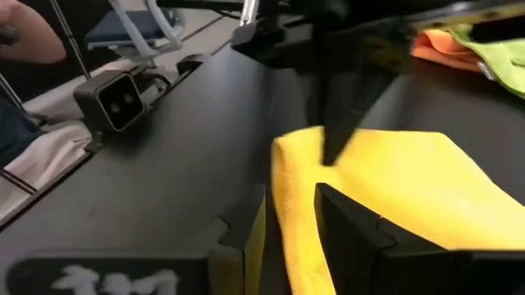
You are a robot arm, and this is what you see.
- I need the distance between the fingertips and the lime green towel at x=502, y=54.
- It's 346 mm.
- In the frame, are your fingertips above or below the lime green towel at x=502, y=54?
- The fingertips appear below the lime green towel at x=502, y=54 in the frame.
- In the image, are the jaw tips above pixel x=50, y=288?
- Yes.
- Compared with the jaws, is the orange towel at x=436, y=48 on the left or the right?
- Right, as far as I can tell.
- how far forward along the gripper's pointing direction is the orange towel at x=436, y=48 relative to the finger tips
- Around 264 mm to go.
